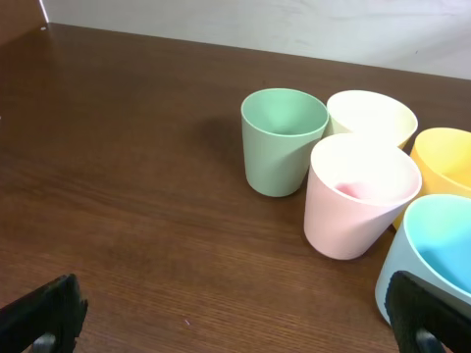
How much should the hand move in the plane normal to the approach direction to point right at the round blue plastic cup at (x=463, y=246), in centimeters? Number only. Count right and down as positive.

[16, 7]

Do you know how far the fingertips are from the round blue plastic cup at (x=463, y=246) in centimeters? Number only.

20

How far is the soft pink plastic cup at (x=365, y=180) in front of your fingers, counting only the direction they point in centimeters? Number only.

17

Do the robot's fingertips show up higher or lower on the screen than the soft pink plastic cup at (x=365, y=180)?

Lower.

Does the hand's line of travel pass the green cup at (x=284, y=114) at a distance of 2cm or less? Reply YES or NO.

NO.

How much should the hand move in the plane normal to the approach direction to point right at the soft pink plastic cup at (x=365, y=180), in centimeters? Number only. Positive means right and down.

[11, 5]

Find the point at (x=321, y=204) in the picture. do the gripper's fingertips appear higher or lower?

Lower.

